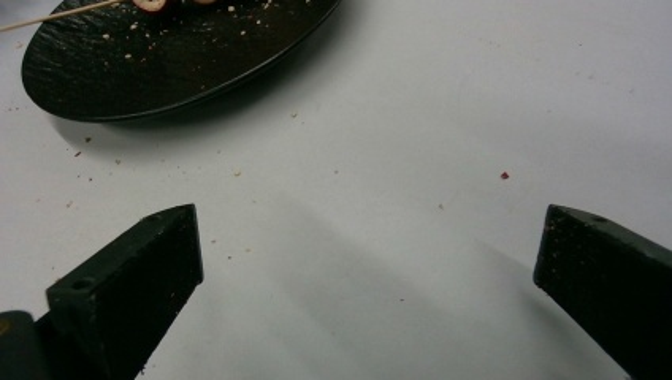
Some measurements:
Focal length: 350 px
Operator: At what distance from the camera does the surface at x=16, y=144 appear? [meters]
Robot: 0.198m
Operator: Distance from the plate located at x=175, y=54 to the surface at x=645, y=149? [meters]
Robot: 0.227m
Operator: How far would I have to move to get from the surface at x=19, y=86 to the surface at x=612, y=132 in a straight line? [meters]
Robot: 0.341m
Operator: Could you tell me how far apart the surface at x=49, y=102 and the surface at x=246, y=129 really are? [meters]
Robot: 0.105m
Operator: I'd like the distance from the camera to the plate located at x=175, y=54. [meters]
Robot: 0.200m
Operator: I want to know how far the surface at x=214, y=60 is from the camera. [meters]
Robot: 0.186m
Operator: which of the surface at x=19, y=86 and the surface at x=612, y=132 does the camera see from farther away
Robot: The surface at x=19, y=86
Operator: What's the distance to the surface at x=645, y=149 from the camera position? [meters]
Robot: 0.120m
